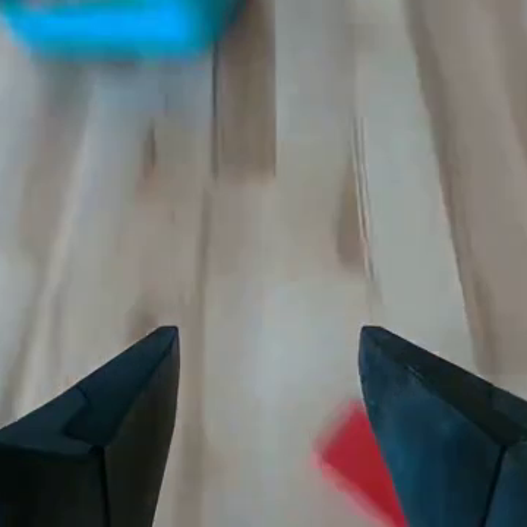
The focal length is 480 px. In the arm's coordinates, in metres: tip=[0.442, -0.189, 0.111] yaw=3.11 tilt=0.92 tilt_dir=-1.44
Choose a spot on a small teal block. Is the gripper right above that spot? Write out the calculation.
Small teal block: at (100, 28)
Where the gripper would land: (312, 449)
Error right in the image ≈ -0.117 m
Error up in the image ≈ 0.272 m
Image right, in the arm's axes = (cos(yaw), sin(yaw)) = (cos(3.11), sin(3.11)) = (-1.000, 0.032)
Image up, in the arm's axes = (-sin(yaw), cos(yaw)) = (-0.032, -1.000)
Move = error right × image right + error up × image up = -0.117 × (-1.000, 0.032) + 0.272 × (-0.032, -1.000) = (0.108, -0.276) m
Target = tip + move = (0.442, -0.189) + (0.108, -0.276) = (0.550, -0.465) m
Distance to move = √(0.108² + (-0.276)²) = 0.296 m
Lined up (within 0.02 m)? 0.296 ≥ 0.02, so no
